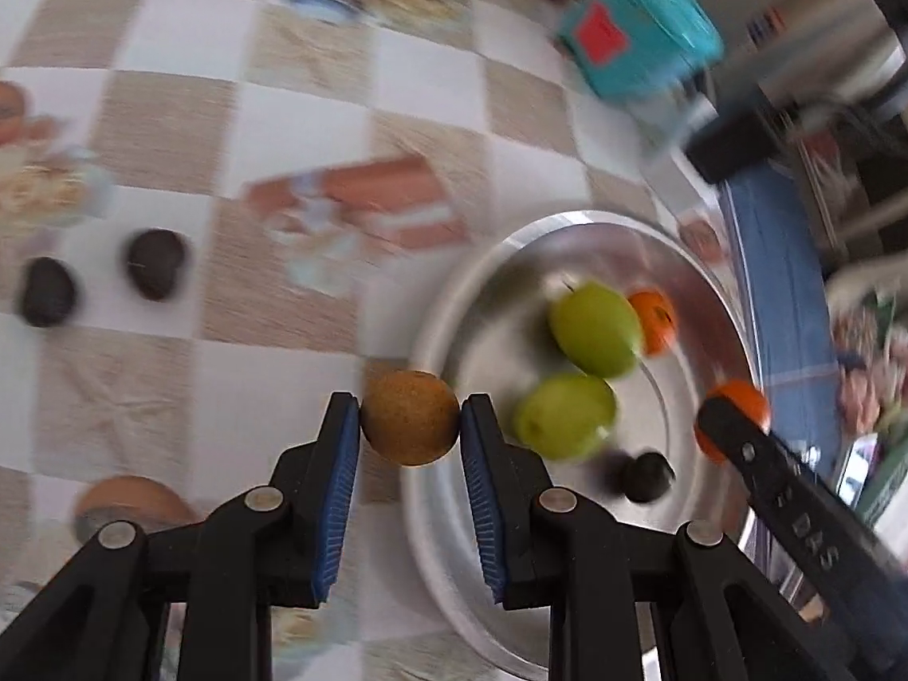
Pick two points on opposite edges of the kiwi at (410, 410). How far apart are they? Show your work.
Actual span: about 2.5 cm
Opposite edges: (401, 466), (417, 370)
Span in pixels = sqrt((417 - 401)^2 + (466 - 370)^2) = 97 px
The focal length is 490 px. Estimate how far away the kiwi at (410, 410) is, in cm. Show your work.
Distance from the camera = focal length * actual span / span in pixels = 490 * 2.5 / 97 = 12.6 cm
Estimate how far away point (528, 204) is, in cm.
25.1
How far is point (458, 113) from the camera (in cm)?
25.3
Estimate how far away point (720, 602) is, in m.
0.047
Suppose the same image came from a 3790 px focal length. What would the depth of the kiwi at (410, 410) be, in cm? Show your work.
Distance from the camera = focal length * actual span / span in pixels = 3790 * 2.5 / 97 = 97.7 cm
